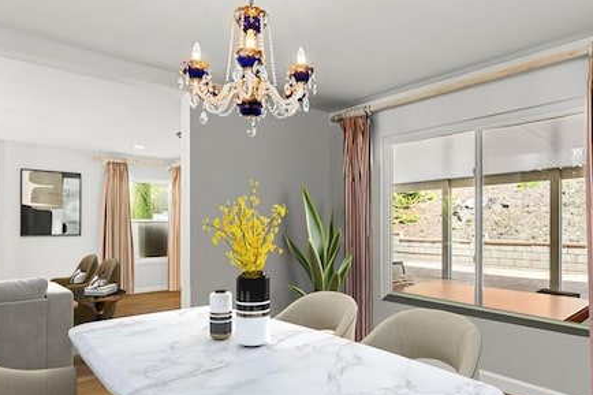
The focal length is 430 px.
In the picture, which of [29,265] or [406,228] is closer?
[406,228]

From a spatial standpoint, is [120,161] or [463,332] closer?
[463,332]

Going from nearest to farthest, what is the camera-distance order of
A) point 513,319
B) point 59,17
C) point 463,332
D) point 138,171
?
point 463,332 → point 59,17 → point 513,319 → point 138,171

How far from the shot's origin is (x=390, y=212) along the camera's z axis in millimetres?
4010

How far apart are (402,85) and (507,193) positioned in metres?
1.28

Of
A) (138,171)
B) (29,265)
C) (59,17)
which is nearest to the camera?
(59,17)

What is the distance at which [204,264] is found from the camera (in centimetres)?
352

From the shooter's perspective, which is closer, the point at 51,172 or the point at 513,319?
the point at 513,319

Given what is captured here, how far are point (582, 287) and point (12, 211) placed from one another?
23.6ft

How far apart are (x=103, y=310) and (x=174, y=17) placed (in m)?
3.63

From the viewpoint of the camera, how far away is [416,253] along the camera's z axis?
3.82 m

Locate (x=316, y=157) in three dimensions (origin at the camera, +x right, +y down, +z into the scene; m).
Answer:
(0.21, -0.39, 4.37)

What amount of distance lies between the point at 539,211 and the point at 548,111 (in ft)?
2.29

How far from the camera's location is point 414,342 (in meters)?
1.87

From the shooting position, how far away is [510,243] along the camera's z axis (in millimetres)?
3167

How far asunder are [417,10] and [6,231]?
6547 mm

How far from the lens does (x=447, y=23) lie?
8.50 ft

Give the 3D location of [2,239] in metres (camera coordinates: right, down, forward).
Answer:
(-4.29, 0.63, 6.38)

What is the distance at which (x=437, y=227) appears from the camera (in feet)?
12.1

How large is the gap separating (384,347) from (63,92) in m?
3.81

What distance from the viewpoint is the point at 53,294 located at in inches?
135

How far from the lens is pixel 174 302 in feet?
22.3

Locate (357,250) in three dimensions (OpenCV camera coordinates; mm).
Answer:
(589, 520, 4088)
